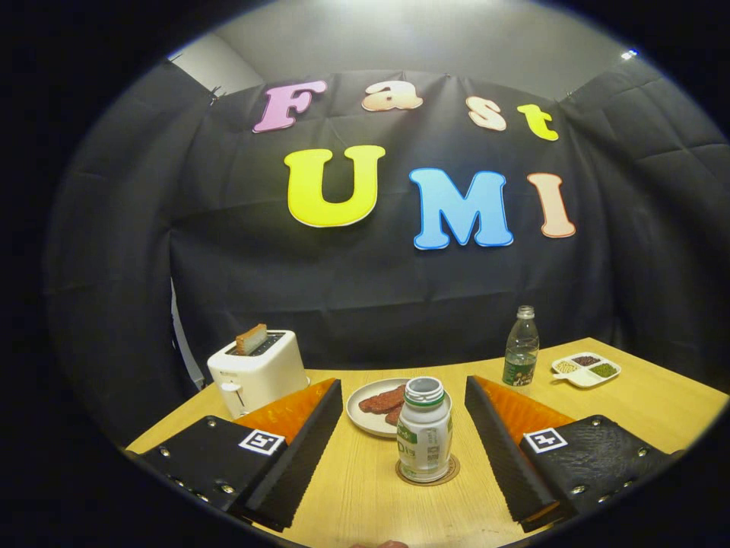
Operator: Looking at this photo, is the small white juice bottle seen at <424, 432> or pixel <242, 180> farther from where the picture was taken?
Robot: pixel <242, 180>
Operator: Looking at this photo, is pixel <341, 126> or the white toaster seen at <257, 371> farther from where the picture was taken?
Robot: pixel <341, 126>
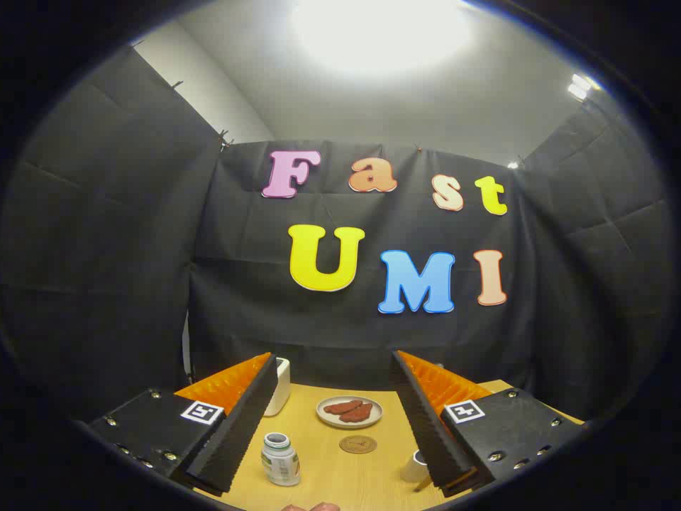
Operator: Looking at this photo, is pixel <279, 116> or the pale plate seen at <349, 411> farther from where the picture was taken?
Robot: pixel <279, 116>
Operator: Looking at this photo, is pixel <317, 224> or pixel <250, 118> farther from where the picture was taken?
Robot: pixel <250, 118>
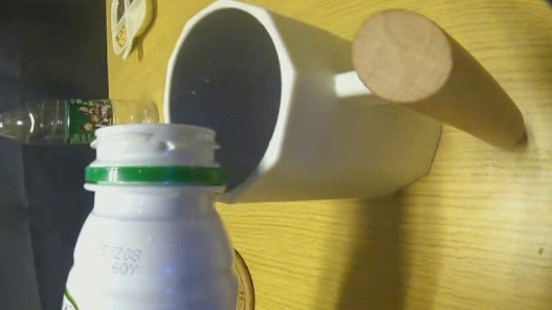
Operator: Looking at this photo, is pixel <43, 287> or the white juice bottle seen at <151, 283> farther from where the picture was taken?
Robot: pixel <43, 287>
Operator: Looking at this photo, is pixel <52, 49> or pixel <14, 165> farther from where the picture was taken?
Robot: pixel <52, 49>
